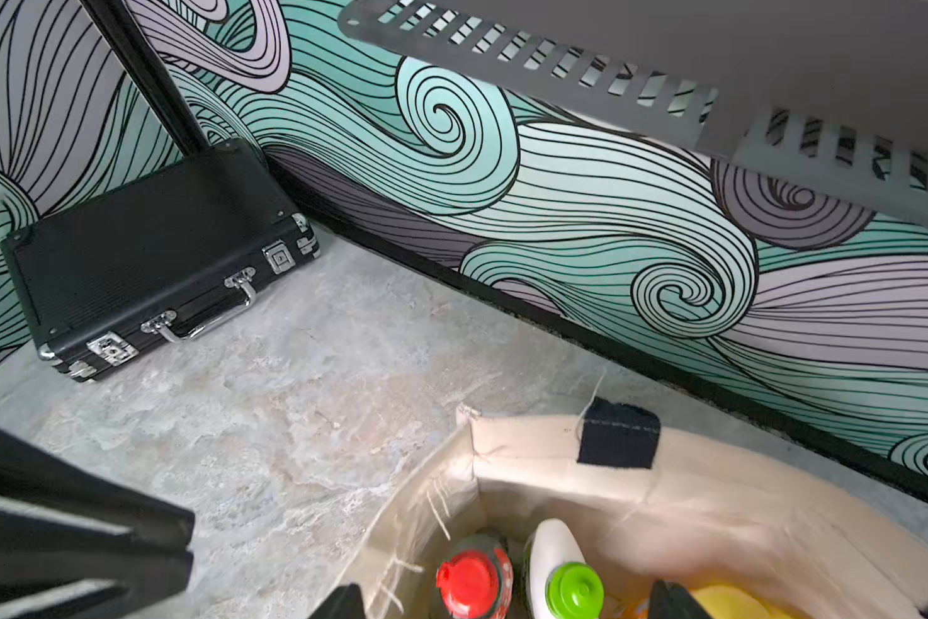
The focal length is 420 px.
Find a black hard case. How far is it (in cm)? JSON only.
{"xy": [152, 255], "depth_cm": 49.5}
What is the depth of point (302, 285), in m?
0.56
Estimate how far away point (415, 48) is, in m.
0.20
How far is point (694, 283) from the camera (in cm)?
43.5
